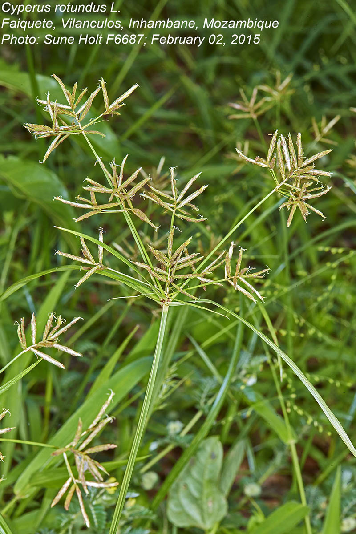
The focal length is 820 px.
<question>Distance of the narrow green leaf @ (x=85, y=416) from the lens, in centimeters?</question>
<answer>34.0 cm</answer>
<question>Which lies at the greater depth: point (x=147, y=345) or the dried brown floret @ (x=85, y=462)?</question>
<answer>point (x=147, y=345)</answer>
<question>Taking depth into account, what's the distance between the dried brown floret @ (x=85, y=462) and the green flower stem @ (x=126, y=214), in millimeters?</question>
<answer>81 mm</answer>
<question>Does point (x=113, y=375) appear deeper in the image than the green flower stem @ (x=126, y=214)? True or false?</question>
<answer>true</answer>
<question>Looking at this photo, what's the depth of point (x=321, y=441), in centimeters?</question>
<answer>45.2 cm</answer>
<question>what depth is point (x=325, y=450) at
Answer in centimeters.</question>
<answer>44.8 cm</answer>
